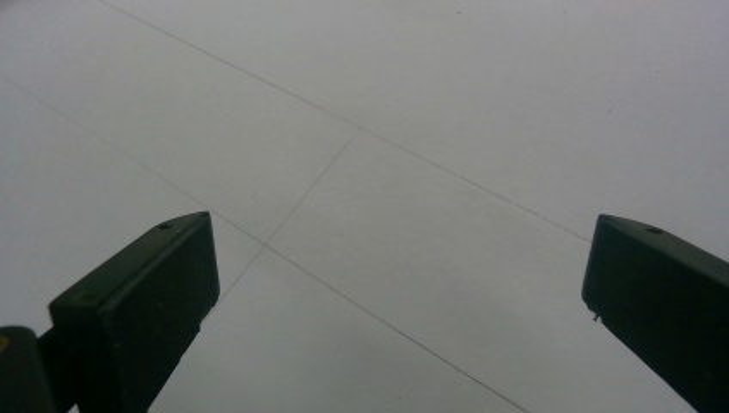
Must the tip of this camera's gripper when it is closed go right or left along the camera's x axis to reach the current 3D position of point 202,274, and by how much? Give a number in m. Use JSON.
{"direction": "left", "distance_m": 0.045}

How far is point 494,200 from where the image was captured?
0.210 metres

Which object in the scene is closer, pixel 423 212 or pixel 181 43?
pixel 423 212

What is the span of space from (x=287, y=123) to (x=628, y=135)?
212 mm

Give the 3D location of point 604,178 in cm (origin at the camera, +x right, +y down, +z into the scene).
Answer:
(13.9, -1.6, 21.5)

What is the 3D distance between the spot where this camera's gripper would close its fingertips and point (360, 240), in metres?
0.090

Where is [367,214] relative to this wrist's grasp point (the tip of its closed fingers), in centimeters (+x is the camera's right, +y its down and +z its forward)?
(-0.7, -0.2, 9.5)

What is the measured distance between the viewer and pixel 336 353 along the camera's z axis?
0.576 feet

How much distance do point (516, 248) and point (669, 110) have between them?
14.7 cm

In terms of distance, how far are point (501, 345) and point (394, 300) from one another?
0.177 feet

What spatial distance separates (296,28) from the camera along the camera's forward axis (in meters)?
0.278

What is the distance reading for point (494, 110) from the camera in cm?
23.9

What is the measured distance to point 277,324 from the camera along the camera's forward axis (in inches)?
7.16

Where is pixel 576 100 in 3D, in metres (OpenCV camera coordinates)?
(0.139, -0.069, 0.242)

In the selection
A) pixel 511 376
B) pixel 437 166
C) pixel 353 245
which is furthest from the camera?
pixel 437 166

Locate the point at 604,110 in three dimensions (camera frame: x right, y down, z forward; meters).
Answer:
(0.154, -0.061, 0.238)

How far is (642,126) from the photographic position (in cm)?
23.2

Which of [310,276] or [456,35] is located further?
[456,35]

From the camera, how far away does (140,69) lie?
0.857 ft

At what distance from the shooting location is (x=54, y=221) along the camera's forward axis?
20.8 centimetres

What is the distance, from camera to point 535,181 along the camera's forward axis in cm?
21.5

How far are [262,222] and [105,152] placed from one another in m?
0.114

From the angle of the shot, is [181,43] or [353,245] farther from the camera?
[181,43]

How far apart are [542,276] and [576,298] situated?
1.9cm

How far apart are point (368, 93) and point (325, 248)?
11.1 cm

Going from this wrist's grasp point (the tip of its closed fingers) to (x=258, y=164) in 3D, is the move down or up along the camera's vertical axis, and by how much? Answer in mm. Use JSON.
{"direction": "up", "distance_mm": 31}

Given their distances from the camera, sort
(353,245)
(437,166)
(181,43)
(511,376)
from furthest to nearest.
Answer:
(181,43), (437,166), (353,245), (511,376)
